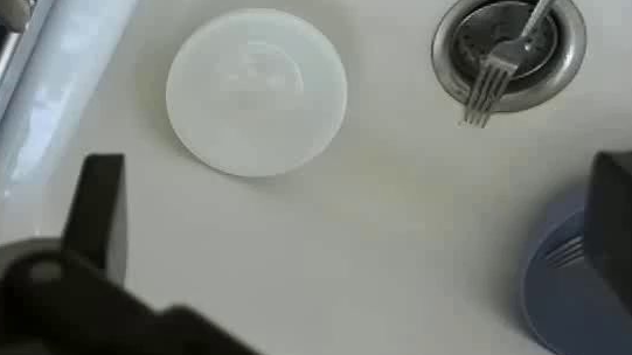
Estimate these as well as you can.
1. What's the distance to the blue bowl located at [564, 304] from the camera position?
roughly 73.8 centimetres
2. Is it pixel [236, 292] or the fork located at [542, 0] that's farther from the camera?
pixel [236, 292]
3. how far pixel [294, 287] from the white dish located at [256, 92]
roughly 19.7 centimetres
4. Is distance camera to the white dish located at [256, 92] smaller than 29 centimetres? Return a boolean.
false
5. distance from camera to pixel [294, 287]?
roughly 76.3 centimetres
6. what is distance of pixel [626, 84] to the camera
roughly 70.0 centimetres
